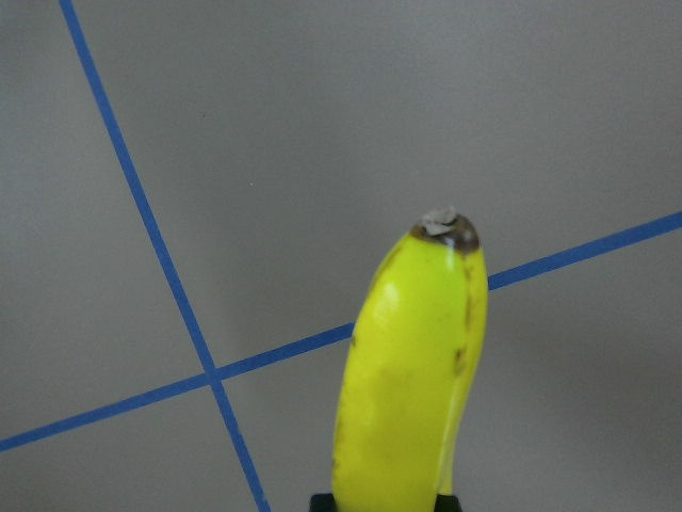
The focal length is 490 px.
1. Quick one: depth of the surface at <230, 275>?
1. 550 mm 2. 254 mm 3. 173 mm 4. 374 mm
4.
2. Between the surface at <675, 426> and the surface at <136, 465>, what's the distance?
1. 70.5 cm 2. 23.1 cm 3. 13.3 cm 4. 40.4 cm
4.
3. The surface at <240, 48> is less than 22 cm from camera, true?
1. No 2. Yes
1.
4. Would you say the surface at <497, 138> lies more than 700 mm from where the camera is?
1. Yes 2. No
2.
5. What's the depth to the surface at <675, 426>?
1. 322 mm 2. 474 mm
1.
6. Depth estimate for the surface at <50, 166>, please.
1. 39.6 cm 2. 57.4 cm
1.
